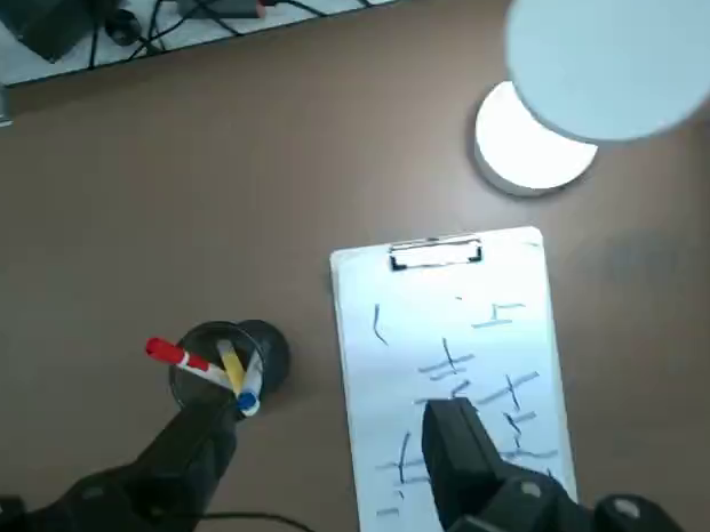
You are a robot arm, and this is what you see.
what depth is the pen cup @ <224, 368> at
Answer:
41.3 cm
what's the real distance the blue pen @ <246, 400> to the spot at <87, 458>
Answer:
27.4 cm
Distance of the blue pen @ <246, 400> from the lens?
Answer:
35.0 cm
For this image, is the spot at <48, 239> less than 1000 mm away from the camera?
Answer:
yes
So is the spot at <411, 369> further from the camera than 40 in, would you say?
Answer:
no
